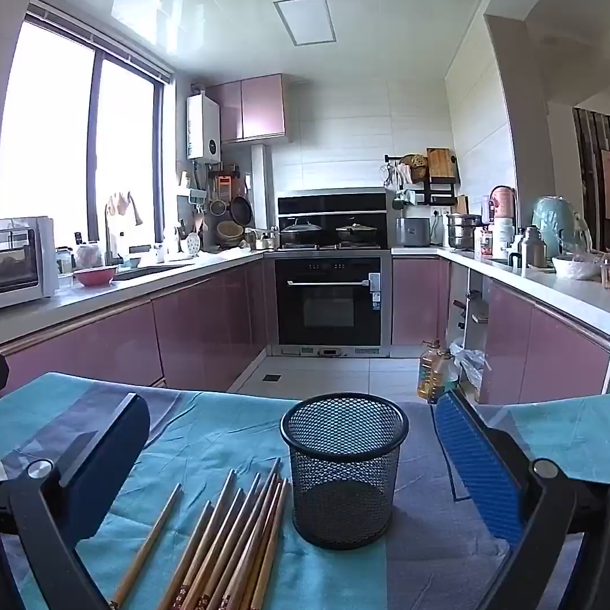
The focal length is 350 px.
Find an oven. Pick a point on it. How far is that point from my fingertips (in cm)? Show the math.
Where the fingertips would meet: pixel (291, 396), depth ≈ 12.9 cm
Oven: pixel (333, 299), depth ≈ 252.2 cm
Ahead = object depth - fingertip depth = 252.2 - 12.9 = 239.3 cm
Right of the fingertips ≈ 32.2 cm
Down from the fingertips ≈ -3.8 cm
Straight-line distance = √(ahead² + right² + down²) = √(239.3² + 32.2² + (-3.8)²) = 241.5 cm
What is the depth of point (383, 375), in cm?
224.6
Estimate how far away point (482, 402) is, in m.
1.33
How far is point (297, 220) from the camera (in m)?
2.83
